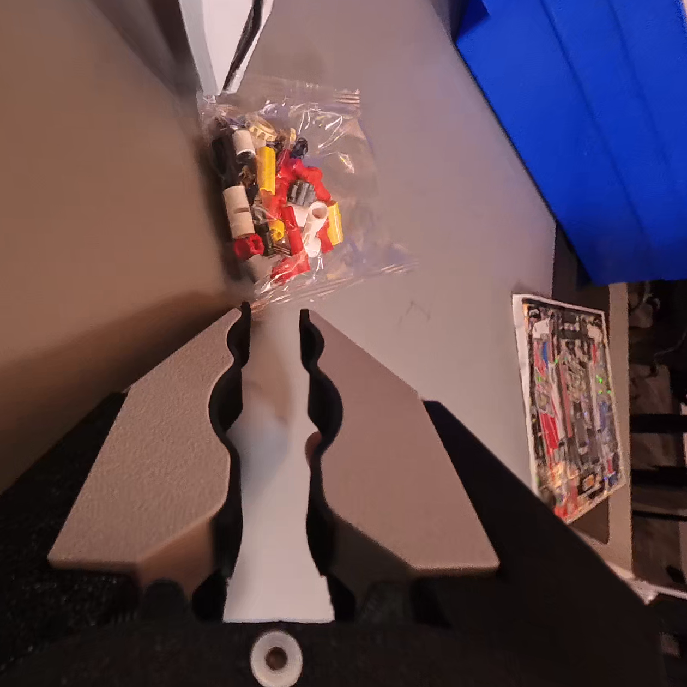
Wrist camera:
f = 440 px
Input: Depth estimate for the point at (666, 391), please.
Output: 2.410 m.
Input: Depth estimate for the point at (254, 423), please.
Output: 0.151 m.
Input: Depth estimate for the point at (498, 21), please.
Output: 0.282 m.
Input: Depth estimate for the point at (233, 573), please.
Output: 0.137 m.
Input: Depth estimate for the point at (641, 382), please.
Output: 2.283 m.
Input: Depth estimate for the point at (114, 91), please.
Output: 0.128 m.
